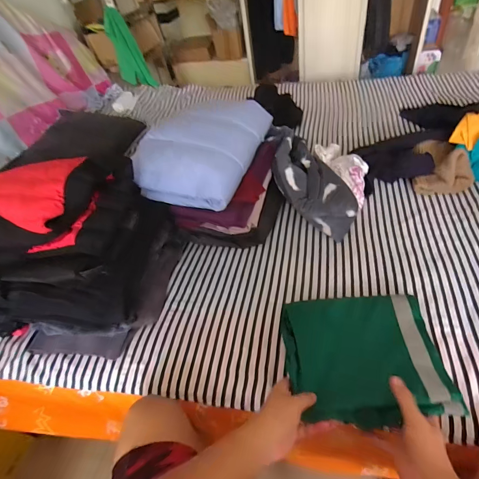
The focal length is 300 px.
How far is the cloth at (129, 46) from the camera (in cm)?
158.3
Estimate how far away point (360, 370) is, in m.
0.549
